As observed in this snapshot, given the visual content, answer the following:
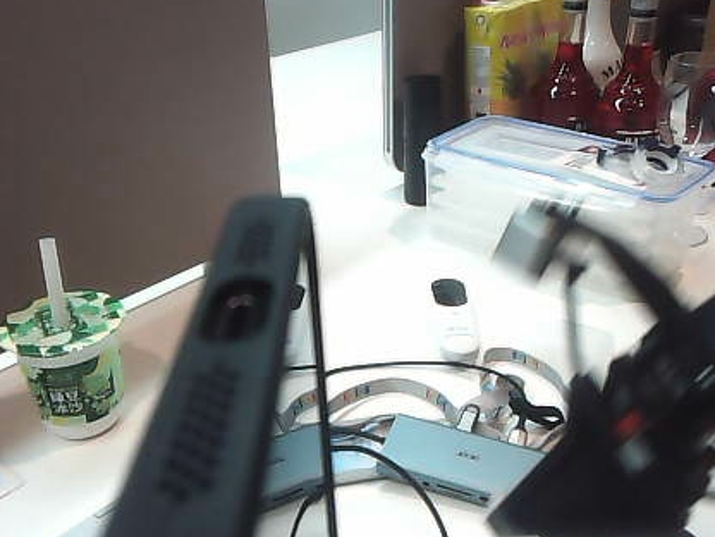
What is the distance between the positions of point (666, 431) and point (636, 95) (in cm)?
74.9

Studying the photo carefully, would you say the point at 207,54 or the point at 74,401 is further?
the point at 207,54

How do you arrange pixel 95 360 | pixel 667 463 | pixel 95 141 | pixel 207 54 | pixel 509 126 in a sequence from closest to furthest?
pixel 667 463 → pixel 95 360 → pixel 95 141 → pixel 207 54 → pixel 509 126

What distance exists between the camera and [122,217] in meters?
0.750

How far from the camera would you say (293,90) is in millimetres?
1550

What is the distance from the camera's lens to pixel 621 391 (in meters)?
0.289

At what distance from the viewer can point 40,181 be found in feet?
2.218

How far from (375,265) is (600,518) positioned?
59.0 centimetres

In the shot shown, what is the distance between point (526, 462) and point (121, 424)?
0.326m

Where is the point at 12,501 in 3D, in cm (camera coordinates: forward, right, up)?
(56.5, -24.9, -16.9)

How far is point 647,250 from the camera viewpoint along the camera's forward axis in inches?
29.92

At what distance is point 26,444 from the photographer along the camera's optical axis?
2.036ft

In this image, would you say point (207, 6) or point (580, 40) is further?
point (580, 40)

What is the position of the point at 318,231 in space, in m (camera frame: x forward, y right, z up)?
(0.960, -0.048, 0.046)

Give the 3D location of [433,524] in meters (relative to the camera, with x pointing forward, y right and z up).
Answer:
(0.532, 0.052, -0.175)

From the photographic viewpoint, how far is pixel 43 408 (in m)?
0.605

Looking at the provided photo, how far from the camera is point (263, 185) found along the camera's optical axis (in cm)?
87.6

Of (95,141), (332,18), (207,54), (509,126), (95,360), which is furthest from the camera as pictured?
(332,18)

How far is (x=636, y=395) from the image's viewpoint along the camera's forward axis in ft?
0.938

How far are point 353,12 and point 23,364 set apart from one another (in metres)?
2.713

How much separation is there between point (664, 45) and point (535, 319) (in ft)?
3.191

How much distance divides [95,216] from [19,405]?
7.15 inches

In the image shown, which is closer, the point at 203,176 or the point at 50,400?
the point at 50,400
